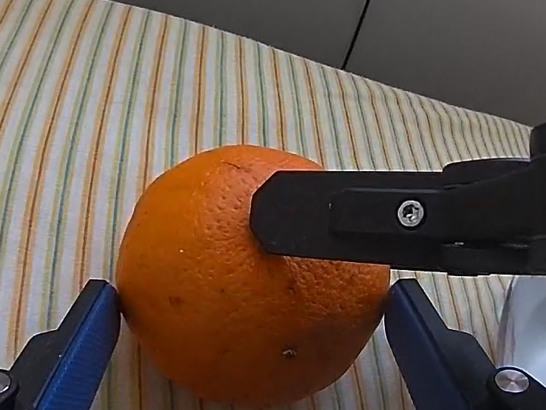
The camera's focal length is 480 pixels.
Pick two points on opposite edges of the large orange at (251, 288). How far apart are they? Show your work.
Real size ≈ 6.9 cm
Endpoints: (171, 168), (320, 389)
Size in pixels = √((320 − 171)² + (389 − 168)²) = 267 px
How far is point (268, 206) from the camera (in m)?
0.11
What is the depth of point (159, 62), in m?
0.20
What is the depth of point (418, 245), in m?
0.08
